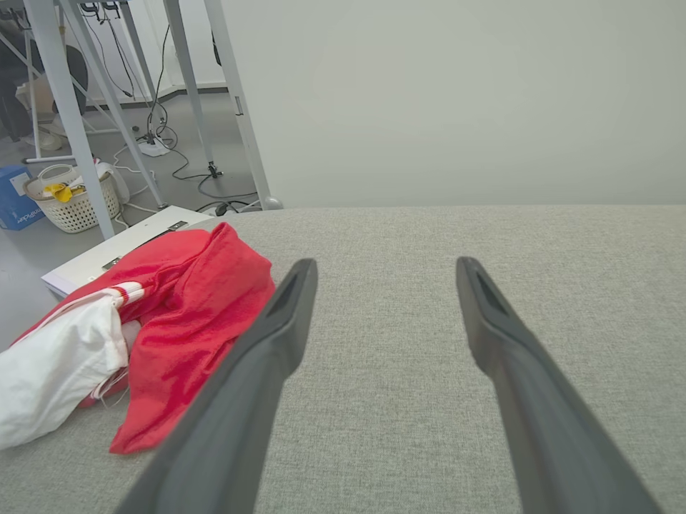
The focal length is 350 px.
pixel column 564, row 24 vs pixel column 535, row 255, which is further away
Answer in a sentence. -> Of pixel column 564, row 24 and pixel column 535, row 255, the more distant from the viewpoint is pixel column 564, row 24.
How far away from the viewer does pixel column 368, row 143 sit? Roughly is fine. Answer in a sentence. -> Pixel column 368, row 143 lies at roughly 601 mm from the camera.
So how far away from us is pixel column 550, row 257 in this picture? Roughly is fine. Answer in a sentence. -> Measured from the camera, pixel column 550, row 257 is 310 mm away.
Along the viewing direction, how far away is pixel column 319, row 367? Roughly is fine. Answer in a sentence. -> Pixel column 319, row 367 sits 253 mm from the camera.
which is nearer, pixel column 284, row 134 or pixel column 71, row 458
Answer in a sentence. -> Of pixel column 284, row 134 and pixel column 71, row 458, the camera is closer to pixel column 71, row 458.
